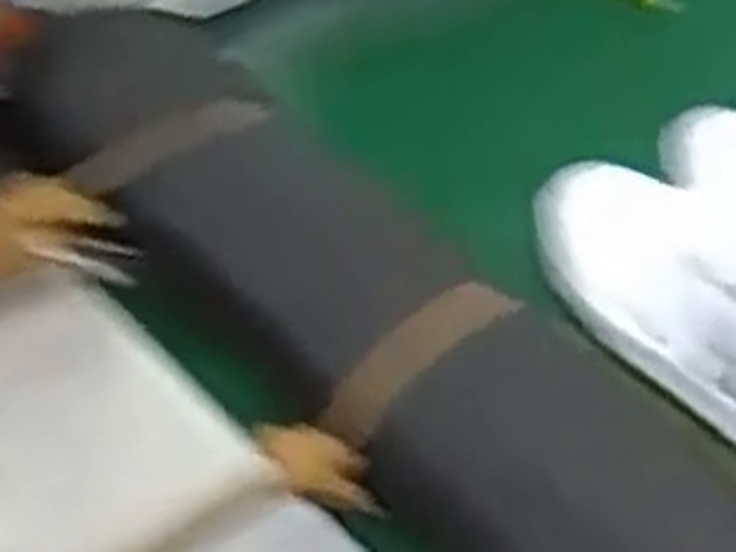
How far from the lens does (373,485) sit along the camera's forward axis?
87.5 centimetres

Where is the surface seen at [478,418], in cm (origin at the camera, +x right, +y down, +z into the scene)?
(6.9, 8.8, 101.5)

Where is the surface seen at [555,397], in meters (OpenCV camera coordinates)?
(0.115, 0.075, 1.006)

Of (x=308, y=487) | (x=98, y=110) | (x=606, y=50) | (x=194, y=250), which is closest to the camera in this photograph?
(x=308, y=487)

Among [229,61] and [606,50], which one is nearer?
[229,61]

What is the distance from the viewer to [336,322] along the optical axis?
1.005 meters

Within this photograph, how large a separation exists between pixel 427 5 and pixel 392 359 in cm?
45.9

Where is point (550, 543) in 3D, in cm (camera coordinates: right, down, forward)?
(11.0, 16.2, 98.5)

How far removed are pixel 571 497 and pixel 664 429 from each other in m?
0.070

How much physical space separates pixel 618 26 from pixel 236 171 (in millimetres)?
418

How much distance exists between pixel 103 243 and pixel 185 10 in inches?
10.53

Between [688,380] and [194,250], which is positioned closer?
[688,380]

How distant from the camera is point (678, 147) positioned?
1.056 meters

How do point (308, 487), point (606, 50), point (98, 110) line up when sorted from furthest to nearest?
point (606, 50), point (98, 110), point (308, 487)

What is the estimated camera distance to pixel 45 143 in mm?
1136

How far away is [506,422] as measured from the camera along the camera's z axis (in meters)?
1.010

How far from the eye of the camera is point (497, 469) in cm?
100.5

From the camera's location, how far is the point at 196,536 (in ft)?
2.750

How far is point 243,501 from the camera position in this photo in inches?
33.40

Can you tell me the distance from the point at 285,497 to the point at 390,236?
0.717 ft

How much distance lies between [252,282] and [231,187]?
0.197ft

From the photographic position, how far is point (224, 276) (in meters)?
1.007
